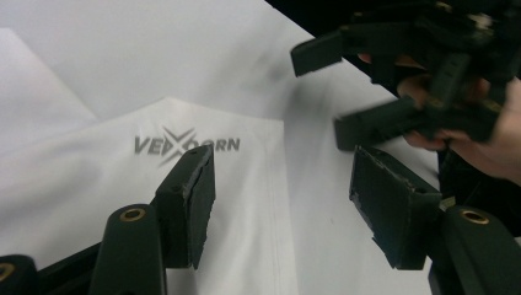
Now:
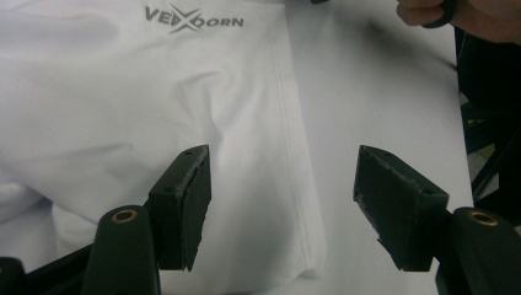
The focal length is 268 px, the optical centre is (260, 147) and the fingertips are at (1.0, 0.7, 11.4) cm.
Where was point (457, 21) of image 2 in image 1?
[455, 149]
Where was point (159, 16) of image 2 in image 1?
[149, 146]
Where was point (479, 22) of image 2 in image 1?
[477, 157]
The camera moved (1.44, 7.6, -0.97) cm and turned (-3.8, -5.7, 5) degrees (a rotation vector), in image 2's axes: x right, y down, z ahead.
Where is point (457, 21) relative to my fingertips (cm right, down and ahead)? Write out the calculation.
Match in image 1: (455, 149)
Lens distortion: small
Corrected for the turn = (455, 149) rotated by (3.8, 5.7, -5) degrees = (499, 111)
Shift in y = 111 - 21 = 90 px
Pixels from centre = 111 - 147 = -36 px
Depth = (focal length · move down - pixels from centre · move ahead) / shift = (268 · 7.6 - (-36) · (-0.97)) / 90 = (2036.8 - 34.92) / 90 = 2001.88 / 90 = 22.2 cm
Right of the camera ≈ 16.5 cm
Down from the camera ≈ -10.6 cm
From the fingertips = (right, down, depth) - fingertips = (16.5, -10.6, 22.2) - (1.0, 0.7, 11.4) = (15.5, -11.3, 10.8) cm
Between the fingers? no
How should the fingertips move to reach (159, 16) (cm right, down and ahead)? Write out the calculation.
Match in image 1: (149, 146)
Lens distortion: small
Corrected for the turn = (149, 146) rotated by (3.8, 5.7, -5) degrees = (179, 137)
Shift in y = 137 - 16 = 121 px
Pixels from centre = 137 - 147 = -10 px
Depth = (focal length · move down - pixels from centre · move ahead) / shift = (268 · 7.6 - (-10) · (-0.97)) / 121 = (2036.8 - 9.7) / 121 = 2027.1 / 121 = 16.8 cm
Right of the camera = (x - centre x) · depth / focal length = (159 - 260) · 16.8 / 268 = -6.3 cm
Down from the camera = (y - centre y) · depth / focal length = (16 - 147) · 16.8 / 268 = -8.2 cm
From the fingertips = (right, down, depth) - fingertips = (-6.3, -8.2, 16.8) - (1.0, 0.7, 11.4) = (-7.3, -8.9, 5.4) cm
Between the fingers? no
